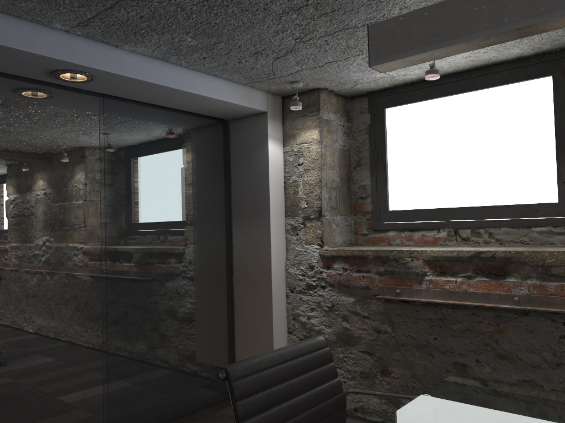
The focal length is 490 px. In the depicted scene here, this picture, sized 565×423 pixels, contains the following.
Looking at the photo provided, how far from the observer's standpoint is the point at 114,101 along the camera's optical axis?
113 inches

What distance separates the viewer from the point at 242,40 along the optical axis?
2433 millimetres

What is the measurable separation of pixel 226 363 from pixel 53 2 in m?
2.50

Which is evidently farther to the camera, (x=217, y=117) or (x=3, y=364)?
(x=217, y=117)

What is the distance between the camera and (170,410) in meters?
3.09

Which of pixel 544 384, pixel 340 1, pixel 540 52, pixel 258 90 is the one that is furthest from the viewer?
pixel 258 90

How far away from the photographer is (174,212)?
318cm

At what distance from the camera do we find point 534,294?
2.39 meters

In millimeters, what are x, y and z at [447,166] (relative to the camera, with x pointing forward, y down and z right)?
(3107, -286, 1046)

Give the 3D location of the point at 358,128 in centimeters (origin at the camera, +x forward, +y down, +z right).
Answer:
(349, -59, 54)

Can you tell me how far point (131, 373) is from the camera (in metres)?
2.89

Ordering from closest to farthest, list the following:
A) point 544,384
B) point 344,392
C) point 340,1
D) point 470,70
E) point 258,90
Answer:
point 344,392
point 340,1
point 544,384
point 470,70
point 258,90

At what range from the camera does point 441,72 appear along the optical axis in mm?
3032

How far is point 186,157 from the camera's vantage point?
129 inches

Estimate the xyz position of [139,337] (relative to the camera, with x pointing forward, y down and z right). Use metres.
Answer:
(2.94, 0.76, -0.86)

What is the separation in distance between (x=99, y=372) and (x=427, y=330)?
6.13 ft

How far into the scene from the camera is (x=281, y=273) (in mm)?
3389

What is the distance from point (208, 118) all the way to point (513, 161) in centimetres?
199

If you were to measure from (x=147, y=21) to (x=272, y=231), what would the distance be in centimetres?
161

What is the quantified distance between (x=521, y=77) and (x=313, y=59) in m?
1.20

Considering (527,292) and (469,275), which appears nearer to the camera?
(527,292)

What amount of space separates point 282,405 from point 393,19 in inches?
43.3

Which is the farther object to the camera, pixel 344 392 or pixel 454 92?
pixel 454 92
